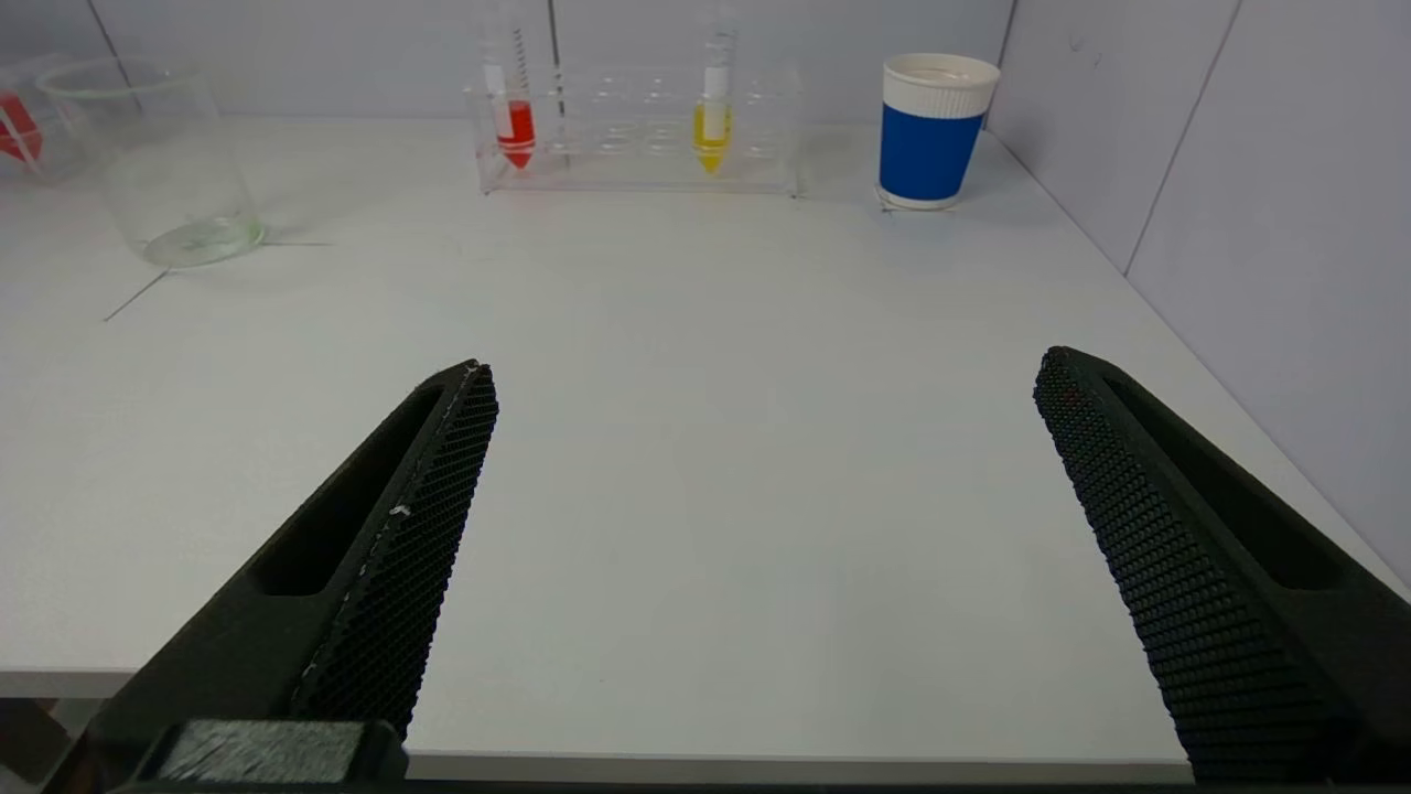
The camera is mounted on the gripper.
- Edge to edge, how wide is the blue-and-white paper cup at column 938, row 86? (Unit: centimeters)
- 6.3 cm
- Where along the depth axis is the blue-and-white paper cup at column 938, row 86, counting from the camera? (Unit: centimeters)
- 45.6 cm
